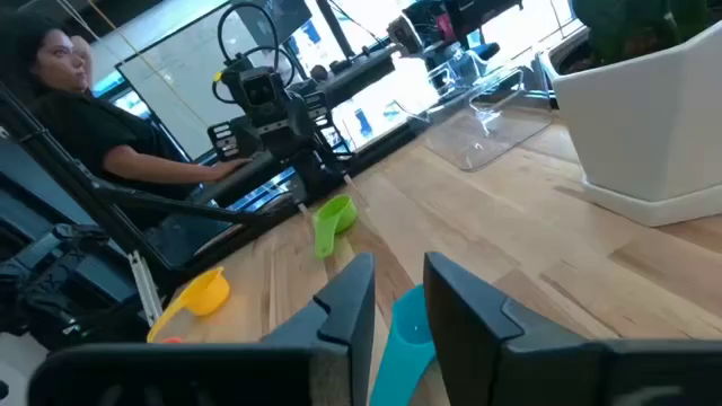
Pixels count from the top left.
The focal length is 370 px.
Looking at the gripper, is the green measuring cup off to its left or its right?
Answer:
left
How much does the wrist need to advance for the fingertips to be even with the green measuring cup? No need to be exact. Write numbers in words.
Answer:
forty centimetres
